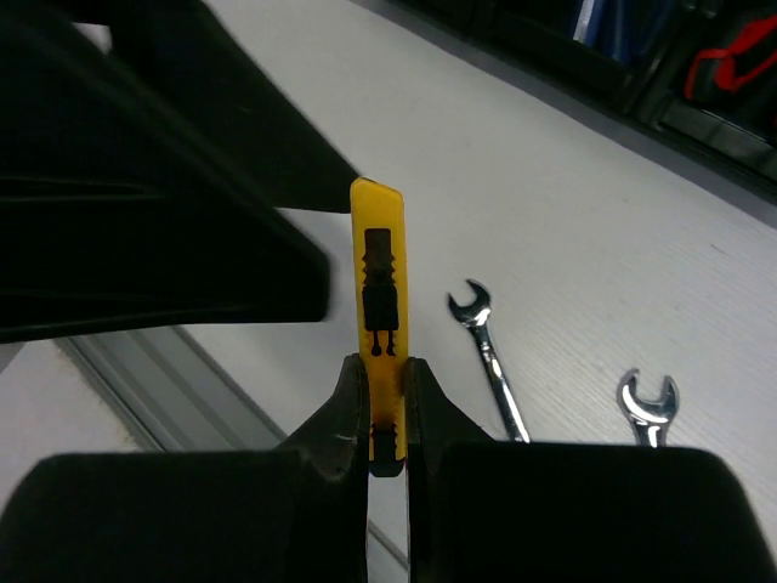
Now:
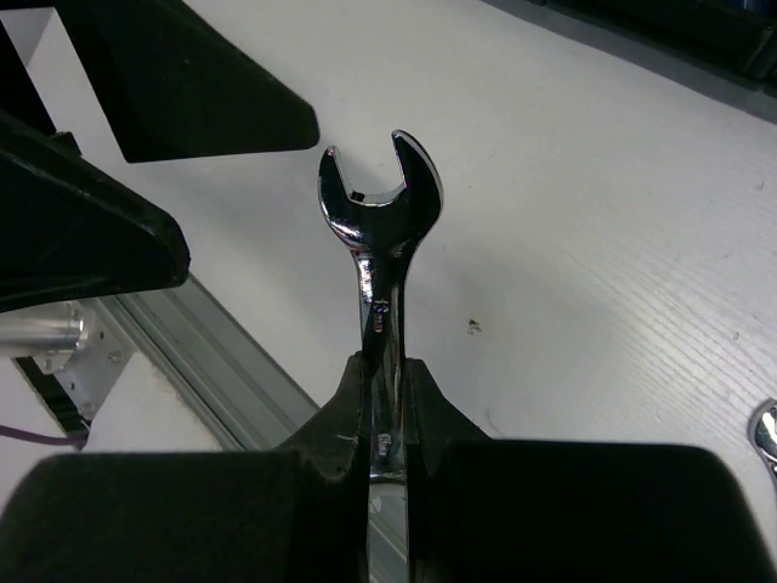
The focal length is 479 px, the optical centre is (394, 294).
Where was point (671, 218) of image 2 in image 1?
[563, 221]
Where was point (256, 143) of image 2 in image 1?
moved
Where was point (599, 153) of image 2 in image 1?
[507, 165]
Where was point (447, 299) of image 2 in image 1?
hidden
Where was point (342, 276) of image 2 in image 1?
hidden
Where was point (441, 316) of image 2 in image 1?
hidden
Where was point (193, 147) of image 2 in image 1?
moved
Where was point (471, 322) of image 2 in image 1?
hidden
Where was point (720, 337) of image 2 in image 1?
[599, 318]
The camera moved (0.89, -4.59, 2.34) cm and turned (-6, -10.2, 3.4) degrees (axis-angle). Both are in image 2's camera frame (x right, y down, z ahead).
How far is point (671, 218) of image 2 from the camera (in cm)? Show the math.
Match in image 1: (563, 221)
Lens distortion: small
With the camera's turn undone = (563, 221) rotated by (6, 10.2, -3.4) degrees = (665, 146)
Parallax in y = 146 - 218 = -72 px
Pixels from centre = 146 - 294 = -148 px
Depth = (focal length * move down - pixels from centre * move ahead) / parallax = (479 * (-4.59) - (-148) * 2.34) / (-72) = (-2198.61 - (-346.32)) / (-72) = -1852.29 / (-72) = 25.7 cm
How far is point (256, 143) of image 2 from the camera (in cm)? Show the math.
Match in image 1: it moved, so can't triangulate
Depth by eye: about 16.0 cm
